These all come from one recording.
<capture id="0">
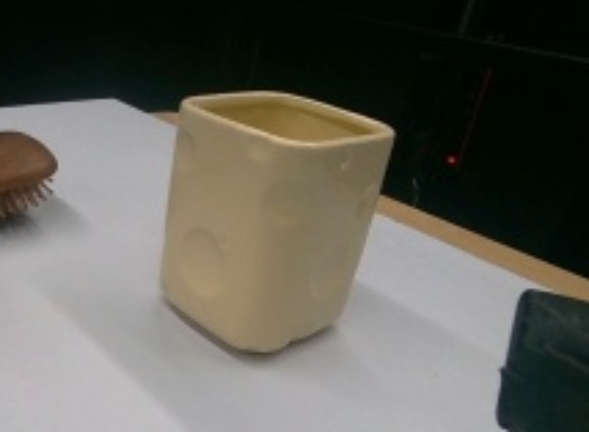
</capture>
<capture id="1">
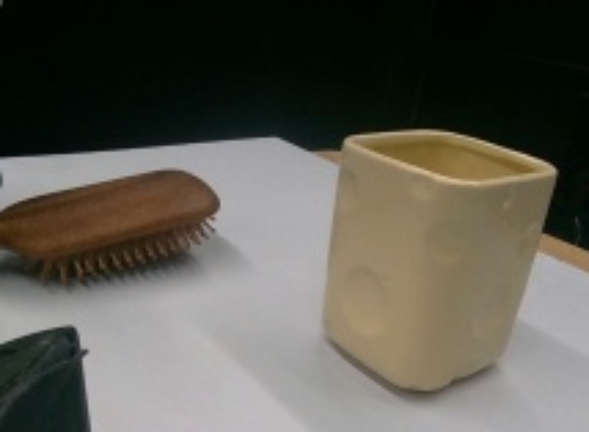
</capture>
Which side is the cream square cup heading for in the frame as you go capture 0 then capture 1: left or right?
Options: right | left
right
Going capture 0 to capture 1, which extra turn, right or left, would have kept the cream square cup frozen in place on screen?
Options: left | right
right
